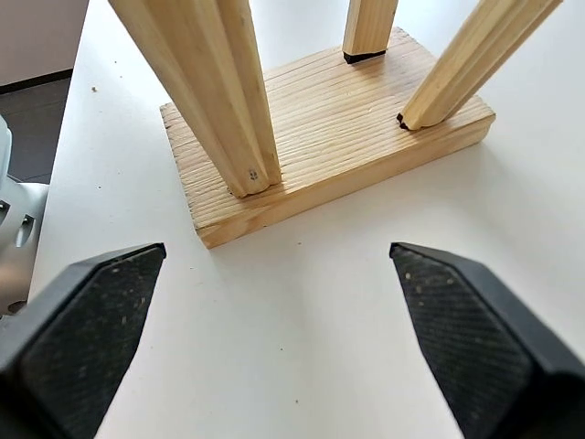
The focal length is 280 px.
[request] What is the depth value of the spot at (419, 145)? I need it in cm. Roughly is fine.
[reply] ~19 centimetres
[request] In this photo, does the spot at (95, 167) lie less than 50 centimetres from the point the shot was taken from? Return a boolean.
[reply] true
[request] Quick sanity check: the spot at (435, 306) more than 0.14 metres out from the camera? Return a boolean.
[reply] false
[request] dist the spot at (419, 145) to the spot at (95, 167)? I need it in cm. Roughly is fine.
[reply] ~26 centimetres
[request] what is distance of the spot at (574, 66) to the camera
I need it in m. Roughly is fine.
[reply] ~0.24 metres
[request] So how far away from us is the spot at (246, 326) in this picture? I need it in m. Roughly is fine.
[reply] ~0.17 metres
